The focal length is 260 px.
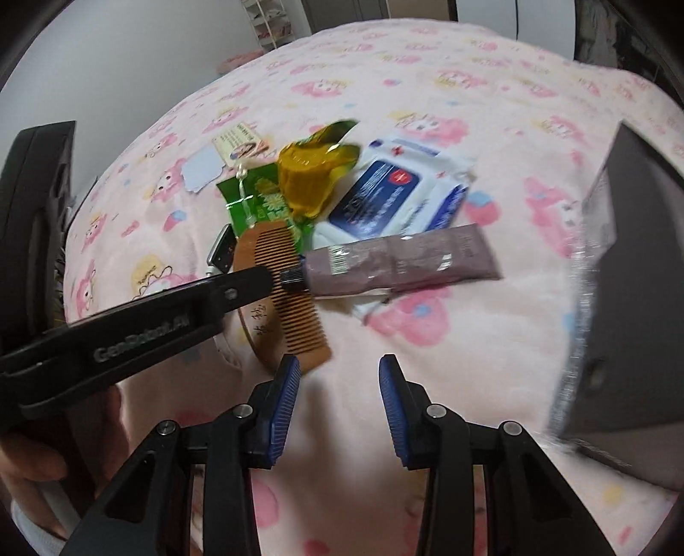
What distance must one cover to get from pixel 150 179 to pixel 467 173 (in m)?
0.44

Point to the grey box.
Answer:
(633, 274)

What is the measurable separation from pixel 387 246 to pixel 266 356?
0.327 ft

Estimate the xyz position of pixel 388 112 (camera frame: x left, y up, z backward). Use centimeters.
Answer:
(-6.1, 21.8, -26.2)

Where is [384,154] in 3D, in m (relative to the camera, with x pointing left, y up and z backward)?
(-0.040, 0.117, -0.199)

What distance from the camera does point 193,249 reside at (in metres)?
0.22

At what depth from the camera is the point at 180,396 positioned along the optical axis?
0.15 metres

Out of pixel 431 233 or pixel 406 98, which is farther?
pixel 406 98

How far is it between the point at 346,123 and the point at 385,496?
0.822 feet

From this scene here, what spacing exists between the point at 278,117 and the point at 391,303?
11.93 inches

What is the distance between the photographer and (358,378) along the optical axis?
14.5cm

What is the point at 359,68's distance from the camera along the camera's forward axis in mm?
366

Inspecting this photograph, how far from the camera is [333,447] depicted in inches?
5.12

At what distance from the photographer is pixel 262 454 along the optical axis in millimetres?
64

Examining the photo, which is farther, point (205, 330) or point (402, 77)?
point (402, 77)

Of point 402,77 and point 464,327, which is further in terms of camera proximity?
point 402,77

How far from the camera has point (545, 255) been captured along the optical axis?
14.7 centimetres

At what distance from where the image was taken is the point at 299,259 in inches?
6.71
